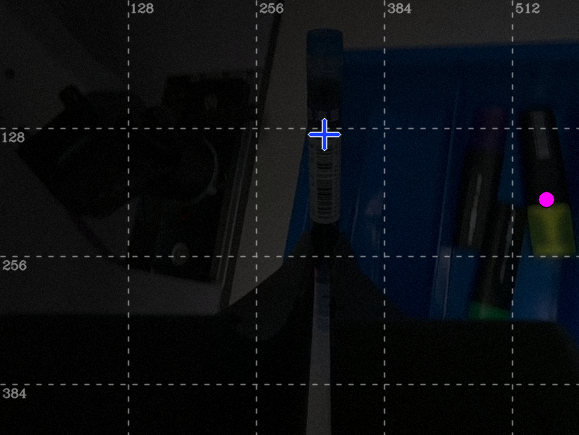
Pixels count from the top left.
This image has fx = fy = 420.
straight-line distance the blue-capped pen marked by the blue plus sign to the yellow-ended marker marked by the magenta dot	21.6 centimeters
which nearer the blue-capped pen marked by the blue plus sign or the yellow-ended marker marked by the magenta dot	the blue-capped pen
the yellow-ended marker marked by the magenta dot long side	10.3 centimeters
